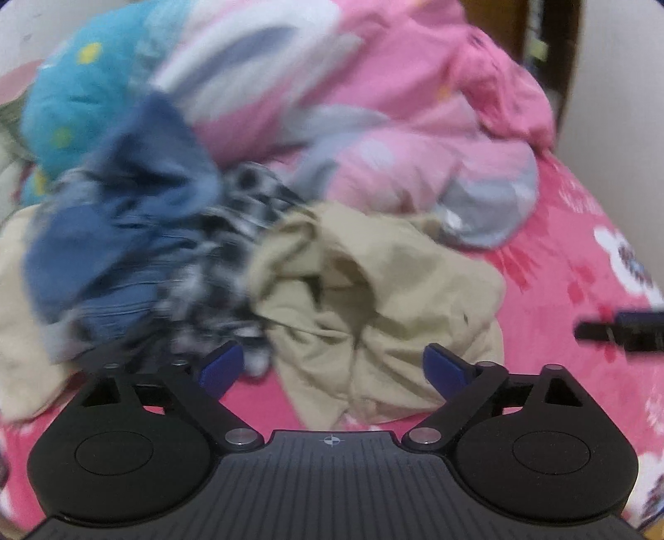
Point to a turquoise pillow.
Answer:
(70, 96)

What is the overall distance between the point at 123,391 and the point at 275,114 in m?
0.472

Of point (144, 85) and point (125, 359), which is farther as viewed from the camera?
point (144, 85)

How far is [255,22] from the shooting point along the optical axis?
36.6 centimetres

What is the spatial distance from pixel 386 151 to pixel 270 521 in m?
0.441

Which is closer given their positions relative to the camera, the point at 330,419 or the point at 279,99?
the point at 330,419

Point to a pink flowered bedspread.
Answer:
(560, 270)

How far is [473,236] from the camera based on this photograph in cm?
47.5

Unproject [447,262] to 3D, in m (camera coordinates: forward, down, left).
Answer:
(0.306, -0.014, -0.116)

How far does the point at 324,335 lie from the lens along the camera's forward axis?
0.354 metres

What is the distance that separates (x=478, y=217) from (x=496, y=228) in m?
0.046

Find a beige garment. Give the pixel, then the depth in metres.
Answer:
[394, 290], 0.296 metres

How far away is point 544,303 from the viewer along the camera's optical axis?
0.420 m

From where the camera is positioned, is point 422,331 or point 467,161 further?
point 467,161

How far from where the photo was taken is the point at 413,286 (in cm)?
29.6

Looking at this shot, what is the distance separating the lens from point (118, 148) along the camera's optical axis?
31.0cm

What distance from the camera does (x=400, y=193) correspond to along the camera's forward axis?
1.362 feet

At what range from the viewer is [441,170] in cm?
42.7

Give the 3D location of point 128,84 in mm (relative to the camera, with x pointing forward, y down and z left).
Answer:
(420, -368, 395)

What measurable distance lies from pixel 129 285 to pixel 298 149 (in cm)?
34.8
